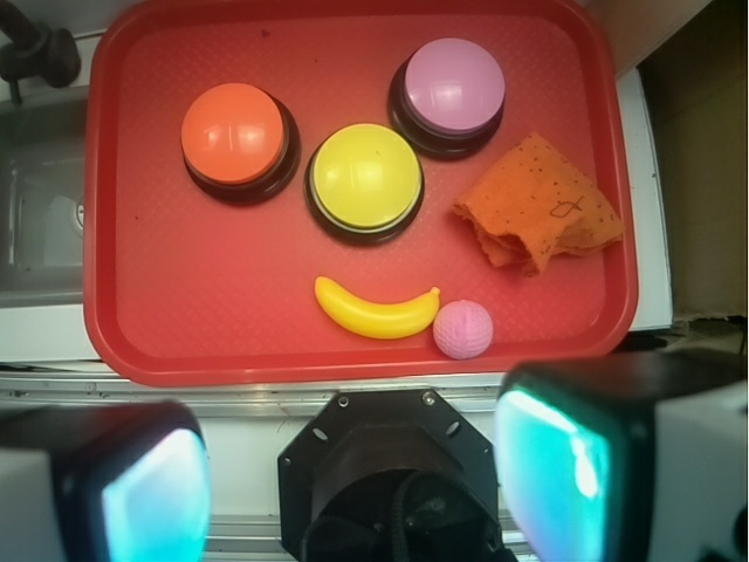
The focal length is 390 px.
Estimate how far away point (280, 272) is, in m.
0.287
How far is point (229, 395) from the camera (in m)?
0.279
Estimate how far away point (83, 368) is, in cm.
27.9
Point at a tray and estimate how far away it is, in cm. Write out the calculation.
Position in the image: (141, 340)
Edge pixels: (86, 193), (627, 193)
Apparent span = 627 - 86 = 541 px
Physical span: about 41.1 cm
Distance from the camera = focal length * physical span / apparent span = 390 * 41.1 / 541 = 29.6 cm
